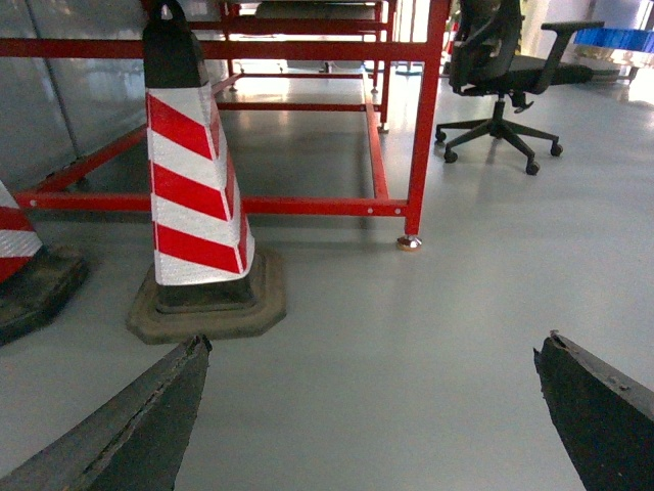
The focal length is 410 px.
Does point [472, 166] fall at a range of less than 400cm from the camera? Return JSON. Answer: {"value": true}
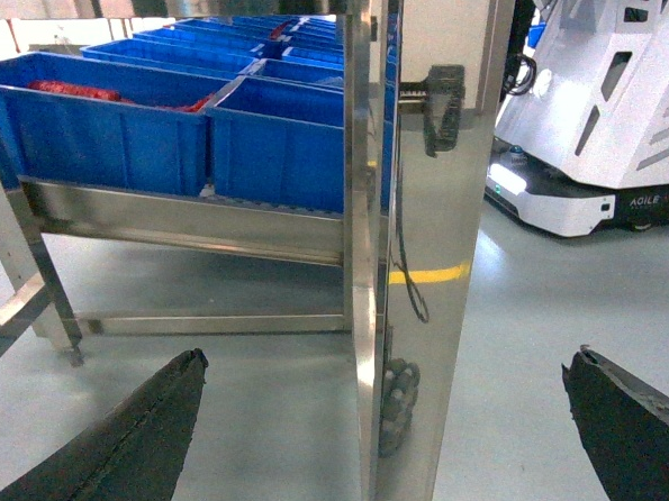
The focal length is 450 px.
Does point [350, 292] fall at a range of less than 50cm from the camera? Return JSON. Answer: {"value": false}
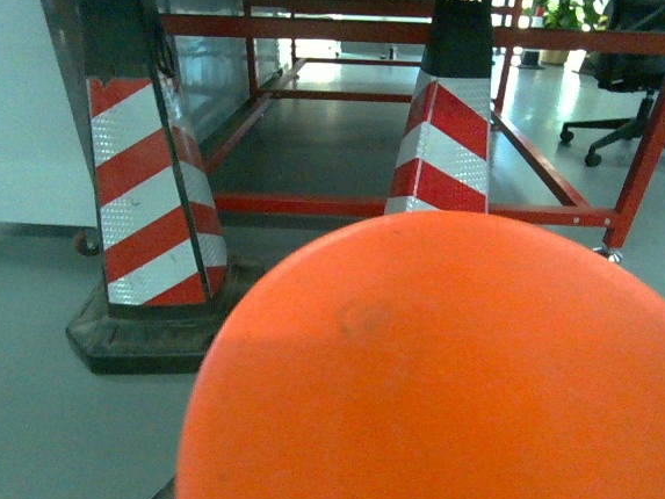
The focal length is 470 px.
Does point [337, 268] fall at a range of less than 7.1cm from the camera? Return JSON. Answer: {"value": false}
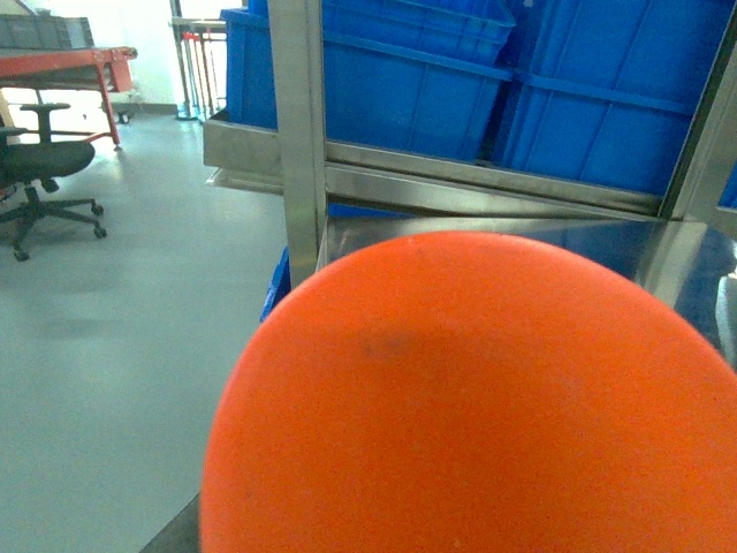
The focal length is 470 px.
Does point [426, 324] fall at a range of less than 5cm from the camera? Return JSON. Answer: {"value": false}
